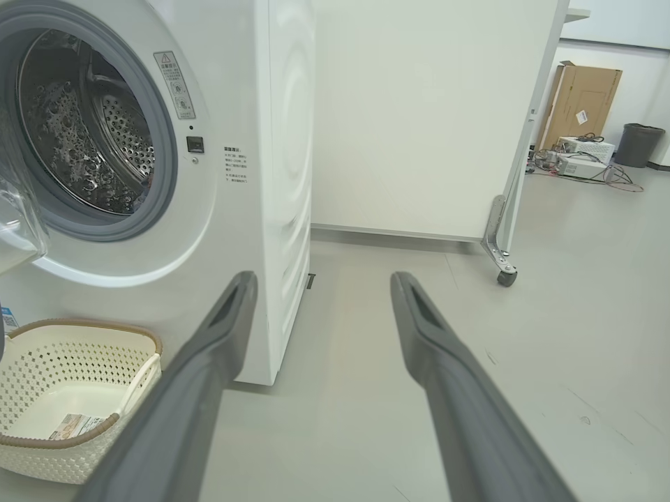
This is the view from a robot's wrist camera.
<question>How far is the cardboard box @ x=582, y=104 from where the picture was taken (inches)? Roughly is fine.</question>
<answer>approx. 132 inches</answer>
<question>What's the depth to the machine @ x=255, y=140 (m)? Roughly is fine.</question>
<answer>approx. 0.44 meters</answer>
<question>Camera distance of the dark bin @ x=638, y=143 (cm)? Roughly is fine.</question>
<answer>approx. 320 centimeters</answer>
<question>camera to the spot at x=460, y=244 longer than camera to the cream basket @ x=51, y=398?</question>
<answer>yes</answer>
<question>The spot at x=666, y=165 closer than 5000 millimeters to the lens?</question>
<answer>yes</answer>
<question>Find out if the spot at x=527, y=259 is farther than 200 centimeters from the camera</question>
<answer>no</answer>
